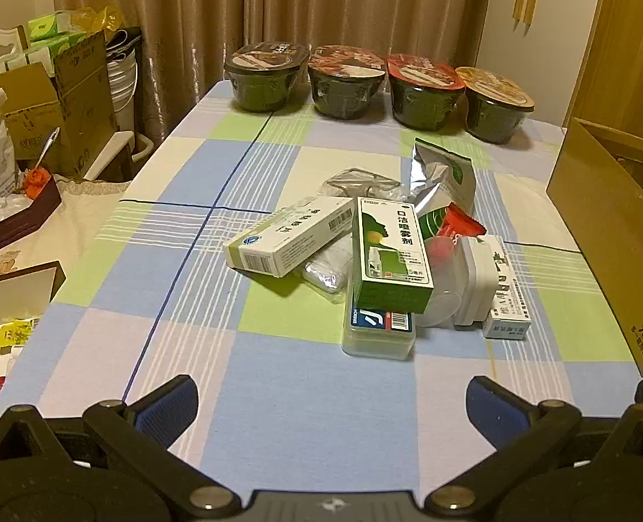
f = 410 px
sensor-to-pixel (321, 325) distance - 35 centimeters
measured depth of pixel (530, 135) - 72 centimeters
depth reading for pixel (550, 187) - 54 centimeters
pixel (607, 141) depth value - 48 centimeters
